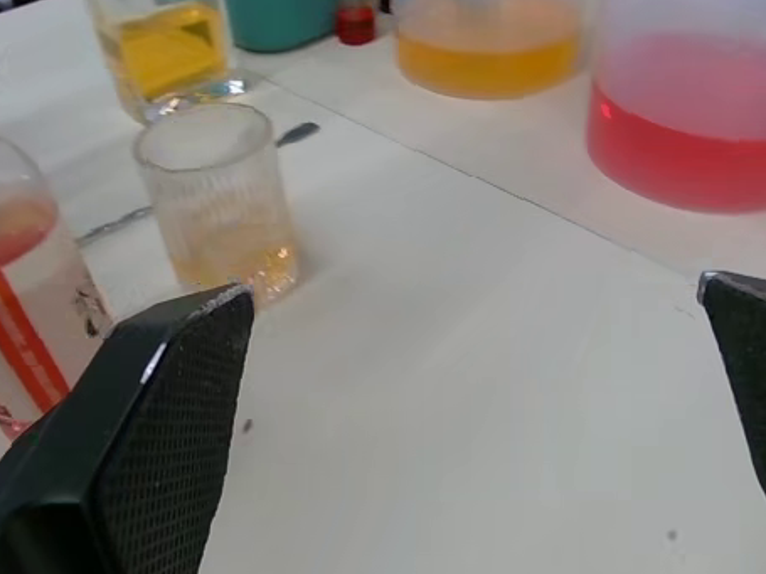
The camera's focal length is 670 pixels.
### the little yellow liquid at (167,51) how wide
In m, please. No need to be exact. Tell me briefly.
About 0.06 m, judging by the image.

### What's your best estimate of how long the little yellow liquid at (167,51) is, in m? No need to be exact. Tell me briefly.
I'd guess 0.09 m.

